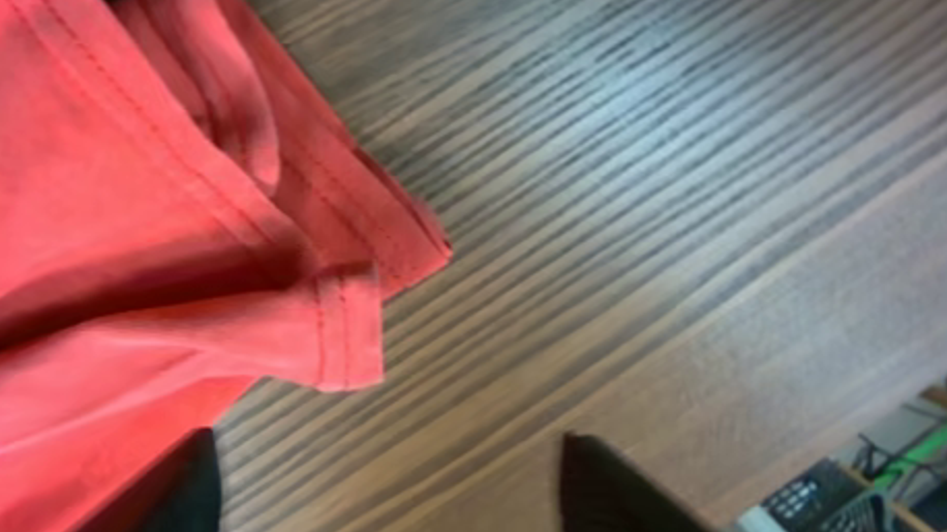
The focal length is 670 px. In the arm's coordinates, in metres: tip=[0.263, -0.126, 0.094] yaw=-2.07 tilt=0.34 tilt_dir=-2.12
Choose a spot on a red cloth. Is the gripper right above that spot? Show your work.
Red cloth: pixel (83, 226)
Going straight down, the gripper lands at: (295, 220)
Offset right in the picture ~ -0.048 m
Offset up in the picture ~ 0.005 m
Picture right, in the arm's axes = (cos(yaw), sin(yaw)) = (cos(-2.07), sin(-2.07)) = (-0.479, -0.878)
Picture up, in the arm's axes = (-sin(yaw), cos(yaw)) = (0.878, -0.479)
Move = offset right * picture right + offset up * picture up = -0.048 * (-0.479, -0.878) + 0.005 * (0.878, -0.479) = (0.027, 0.040) m
Target = tip + move = (0.263, -0.126) + (0.027, 0.040) = (0.290, -0.086) m
Length of the move = sqrt(0.027**2 + 0.040**2) = 0.048 m
Lined up (within 0.02 m)? 0.048 >= 0.02, so no
